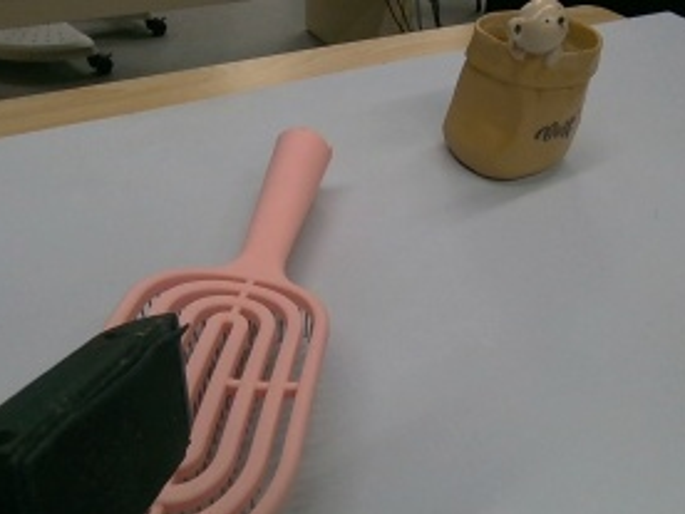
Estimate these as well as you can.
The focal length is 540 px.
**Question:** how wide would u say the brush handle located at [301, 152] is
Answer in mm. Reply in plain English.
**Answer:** The brush handle located at [301, 152] measures 23 mm across.

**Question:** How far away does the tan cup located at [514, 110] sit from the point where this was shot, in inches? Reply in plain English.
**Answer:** From where the picture was taken, the tan cup located at [514, 110] is about 11.9 in away.

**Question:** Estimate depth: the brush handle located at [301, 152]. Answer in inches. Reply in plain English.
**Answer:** The brush handle located at [301, 152] appears at a camera distance of 10.7 in.

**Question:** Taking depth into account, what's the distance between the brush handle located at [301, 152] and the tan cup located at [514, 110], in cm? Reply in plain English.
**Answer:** The vector from the brush handle located at [301, 152] to the tan cup located at [514, 110] has a length of 12.3 cm.

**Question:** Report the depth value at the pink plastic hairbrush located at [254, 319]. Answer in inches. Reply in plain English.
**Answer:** In this image, the depth of the pink plastic hairbrush located at [254, 319] is roughly 7.9 in.

